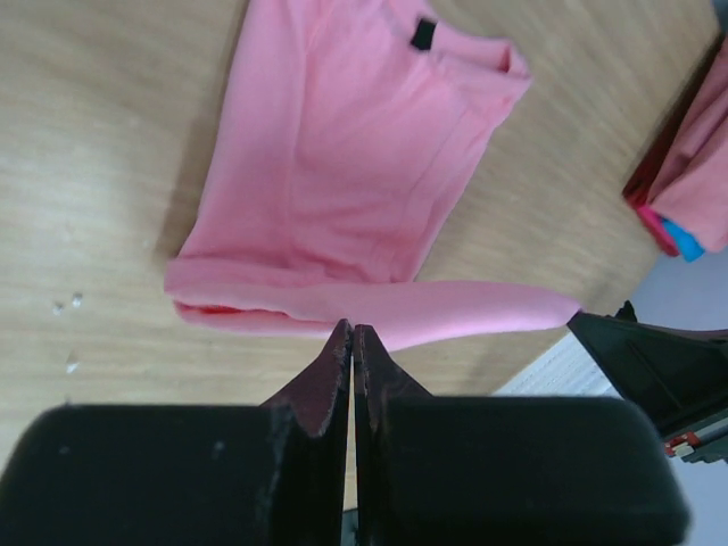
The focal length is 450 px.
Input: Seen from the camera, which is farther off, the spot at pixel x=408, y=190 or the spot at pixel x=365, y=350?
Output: the spot at pixel x=408, y=190
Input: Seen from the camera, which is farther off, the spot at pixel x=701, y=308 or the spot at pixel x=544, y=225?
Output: the spot at pixel x=701, y=308
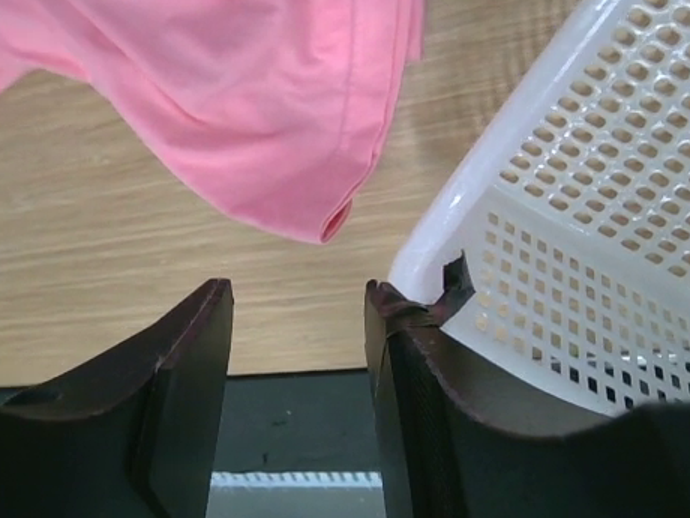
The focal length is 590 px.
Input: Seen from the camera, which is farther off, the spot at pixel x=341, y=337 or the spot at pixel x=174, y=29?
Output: the spot at pixel x=341, y=337
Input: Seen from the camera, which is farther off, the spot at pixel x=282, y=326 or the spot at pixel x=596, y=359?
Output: the spot at pixel x=282, y=326
